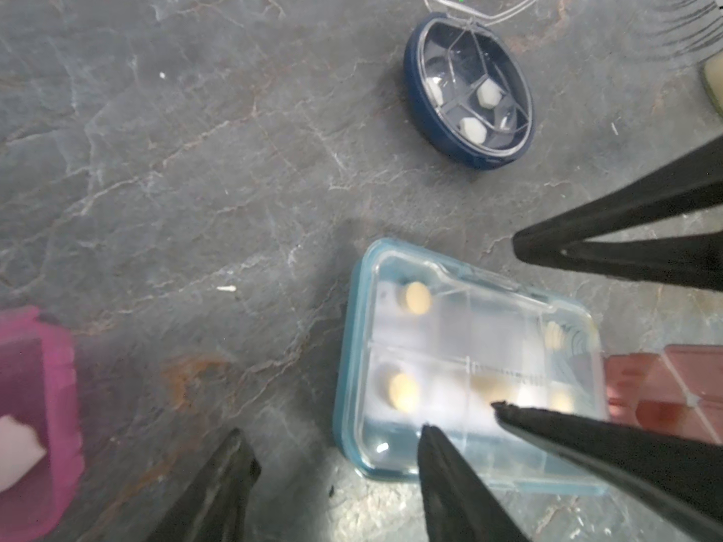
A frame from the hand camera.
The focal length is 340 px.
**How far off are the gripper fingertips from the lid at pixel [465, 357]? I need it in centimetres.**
6 centimetres.

